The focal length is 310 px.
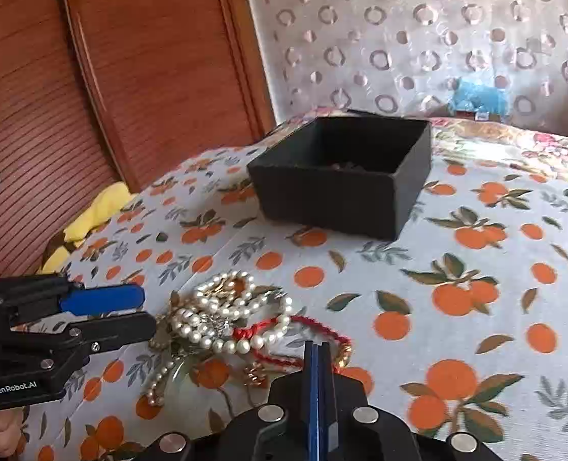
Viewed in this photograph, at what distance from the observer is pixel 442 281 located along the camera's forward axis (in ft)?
0.597

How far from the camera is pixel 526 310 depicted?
0.144 m

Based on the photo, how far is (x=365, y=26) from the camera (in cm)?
169.2

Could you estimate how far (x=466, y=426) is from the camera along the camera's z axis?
0.106 meters

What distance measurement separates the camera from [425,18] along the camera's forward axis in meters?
1.476

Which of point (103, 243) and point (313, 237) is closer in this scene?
point (313, 237)

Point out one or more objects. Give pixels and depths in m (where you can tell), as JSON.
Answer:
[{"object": "red cord bracelet", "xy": [298, 344]}, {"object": "wooden headboard", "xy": [65, 85]}, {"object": "black open box", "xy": [344, 177], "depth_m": 0.213}]

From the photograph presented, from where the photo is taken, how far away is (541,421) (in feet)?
0.298

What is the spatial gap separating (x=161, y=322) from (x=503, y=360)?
230mm

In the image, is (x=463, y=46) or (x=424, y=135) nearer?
(x=424, y=135)

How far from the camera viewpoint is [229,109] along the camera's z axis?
1293 mm

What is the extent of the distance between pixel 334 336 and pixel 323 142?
237 mm

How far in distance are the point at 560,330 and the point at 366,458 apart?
0.516 ft

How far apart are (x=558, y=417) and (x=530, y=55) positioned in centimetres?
210.1

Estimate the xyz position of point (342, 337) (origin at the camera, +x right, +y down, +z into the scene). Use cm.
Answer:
(3.3, 6.1, 16.8)

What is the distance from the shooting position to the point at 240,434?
66 millimetres

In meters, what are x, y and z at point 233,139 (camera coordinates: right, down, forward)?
(-0.230, -0.410, 1.343)
